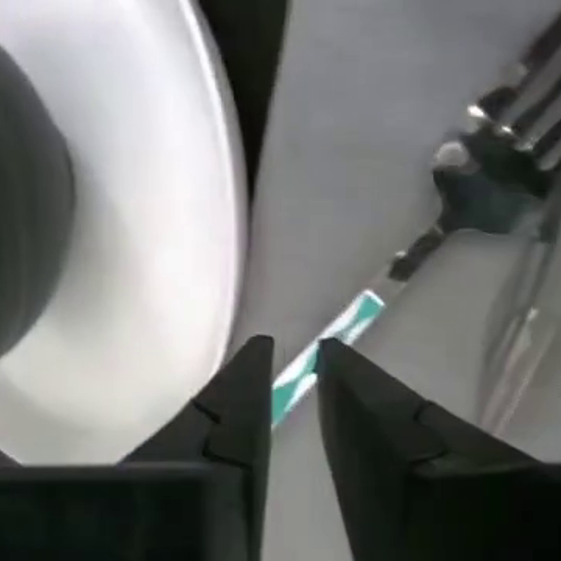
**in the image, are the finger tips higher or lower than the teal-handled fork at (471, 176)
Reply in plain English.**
In the image, the finger tips appear lower than the teal-handled fork at (471, 176).

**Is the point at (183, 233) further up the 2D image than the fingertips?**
Yes.

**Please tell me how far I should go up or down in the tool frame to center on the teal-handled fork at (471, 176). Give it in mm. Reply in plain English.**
Shift 37 millimetres up.

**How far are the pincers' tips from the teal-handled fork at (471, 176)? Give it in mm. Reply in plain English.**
The gap is 57 millimetres.

